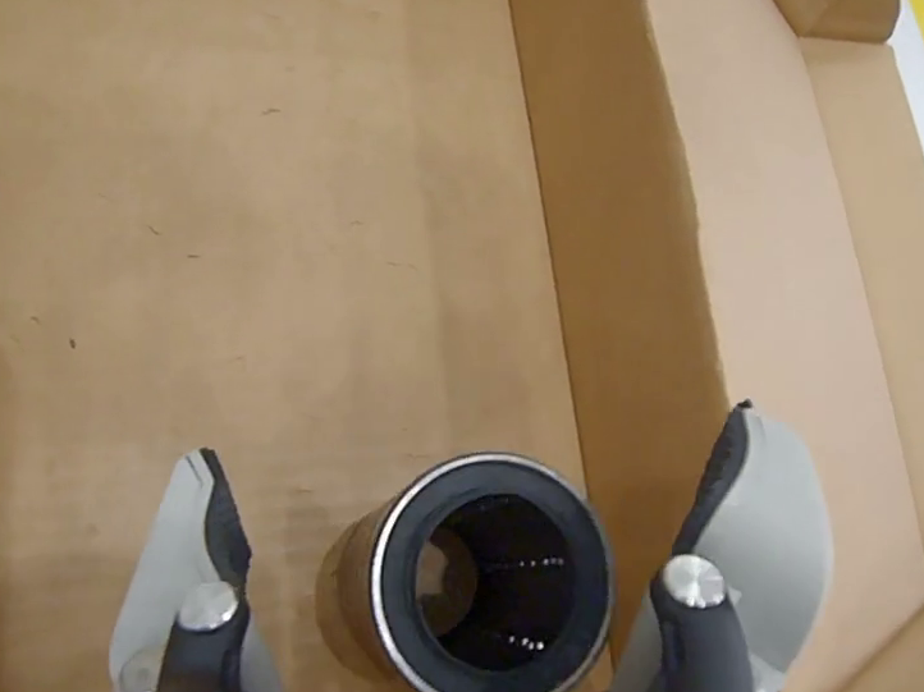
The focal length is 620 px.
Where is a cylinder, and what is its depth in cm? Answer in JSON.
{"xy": [477, 582], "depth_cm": 18.8}
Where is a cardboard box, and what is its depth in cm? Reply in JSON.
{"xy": [415, 127], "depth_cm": 21.3}
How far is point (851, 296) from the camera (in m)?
0.281
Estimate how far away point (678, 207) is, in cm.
16.2
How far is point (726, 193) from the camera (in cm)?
17.4
